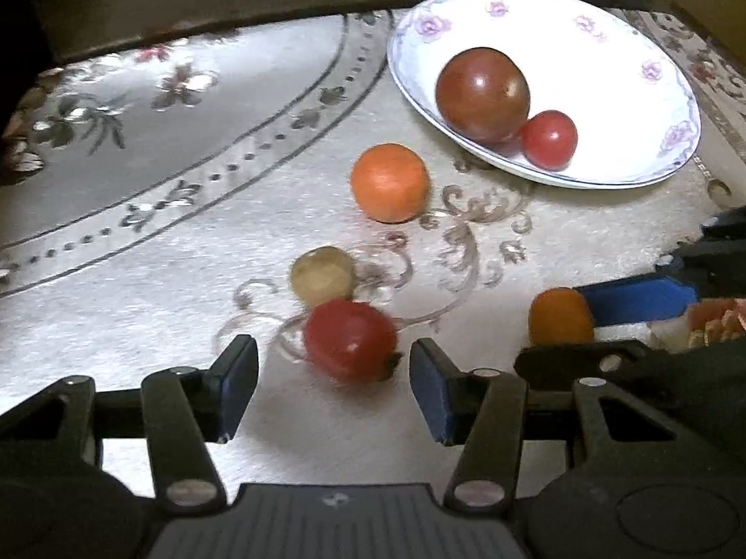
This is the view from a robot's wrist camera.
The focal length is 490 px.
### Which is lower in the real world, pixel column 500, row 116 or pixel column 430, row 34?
pixel column 430, row 34

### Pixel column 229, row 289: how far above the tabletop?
0.0 cm

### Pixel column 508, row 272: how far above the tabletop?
0.0 cm

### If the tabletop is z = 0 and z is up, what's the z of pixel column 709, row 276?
5.9 cm

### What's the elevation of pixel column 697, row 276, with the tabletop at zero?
5.7 cm

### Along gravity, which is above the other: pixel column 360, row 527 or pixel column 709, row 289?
pixel column 360, row 527

